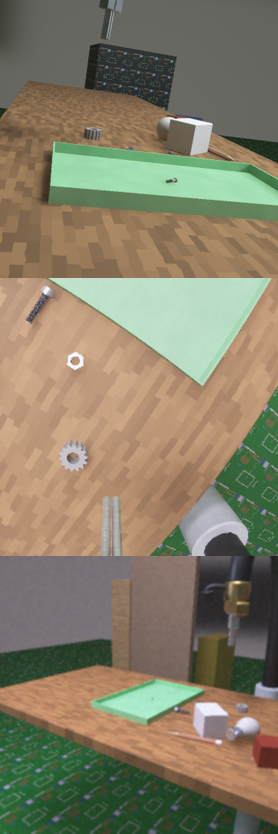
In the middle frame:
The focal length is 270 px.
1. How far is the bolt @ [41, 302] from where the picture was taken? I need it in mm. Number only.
246
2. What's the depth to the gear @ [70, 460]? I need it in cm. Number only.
29
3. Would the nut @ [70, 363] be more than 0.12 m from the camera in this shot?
yes
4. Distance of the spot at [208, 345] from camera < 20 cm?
no
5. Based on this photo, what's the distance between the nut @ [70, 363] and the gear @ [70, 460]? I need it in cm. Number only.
11
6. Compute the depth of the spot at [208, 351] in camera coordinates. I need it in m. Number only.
0.29
